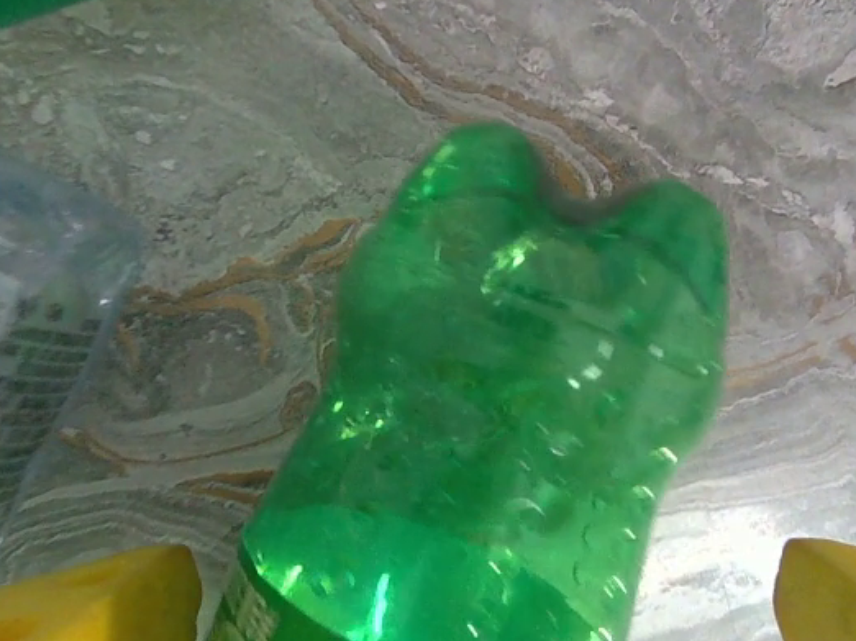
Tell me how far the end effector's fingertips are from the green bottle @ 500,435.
2.2 centimetres
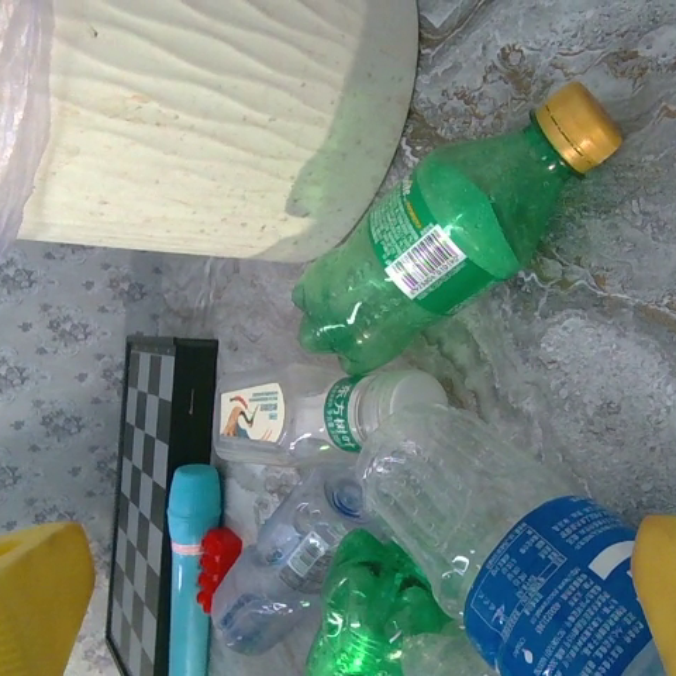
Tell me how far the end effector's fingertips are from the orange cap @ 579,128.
16.1 centimetres
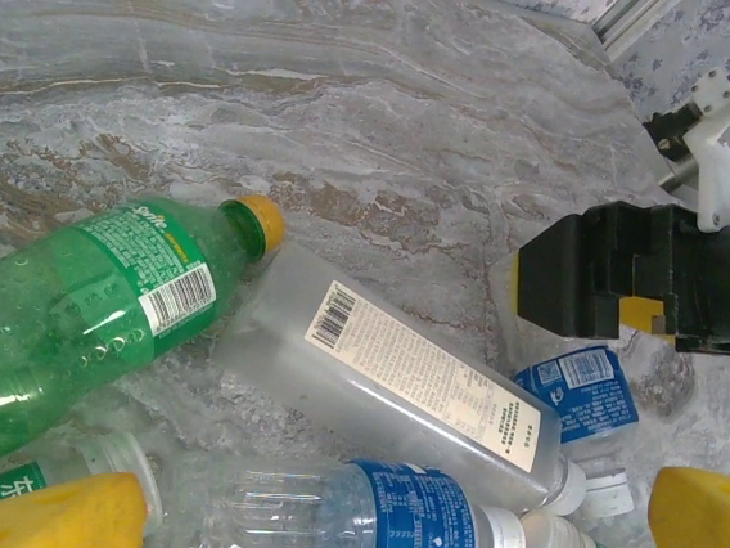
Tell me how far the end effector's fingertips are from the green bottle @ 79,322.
13.3 centimetres
